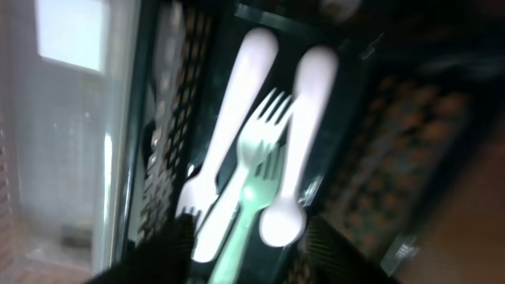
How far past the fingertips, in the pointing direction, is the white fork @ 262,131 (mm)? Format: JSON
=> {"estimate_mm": 90}
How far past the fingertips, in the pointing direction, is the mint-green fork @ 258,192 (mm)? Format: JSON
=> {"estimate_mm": 85}
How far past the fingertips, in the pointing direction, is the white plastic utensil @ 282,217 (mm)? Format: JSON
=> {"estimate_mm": 86}
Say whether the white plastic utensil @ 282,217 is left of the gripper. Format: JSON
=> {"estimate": false}
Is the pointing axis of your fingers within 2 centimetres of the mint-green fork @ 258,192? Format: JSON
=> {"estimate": false}
